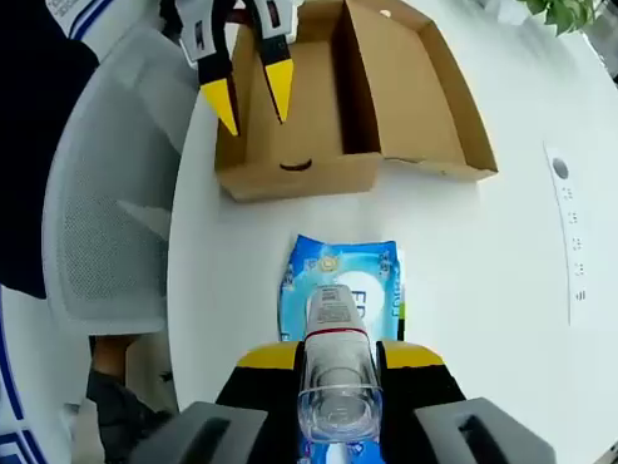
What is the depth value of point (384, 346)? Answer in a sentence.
I'd estimate 0.094 m.

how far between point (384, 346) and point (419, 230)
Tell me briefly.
approx 0.221 m

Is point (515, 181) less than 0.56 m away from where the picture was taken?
Yes

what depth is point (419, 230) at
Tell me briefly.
Maybe 0.286 m.

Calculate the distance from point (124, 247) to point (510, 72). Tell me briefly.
About 0.695 m, straight-line.

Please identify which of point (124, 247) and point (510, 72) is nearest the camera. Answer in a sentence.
Point (124, 247) is in front.

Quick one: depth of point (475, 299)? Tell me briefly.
Estimated at 0.261 m.

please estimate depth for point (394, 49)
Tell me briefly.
Depth: 0.281 m.

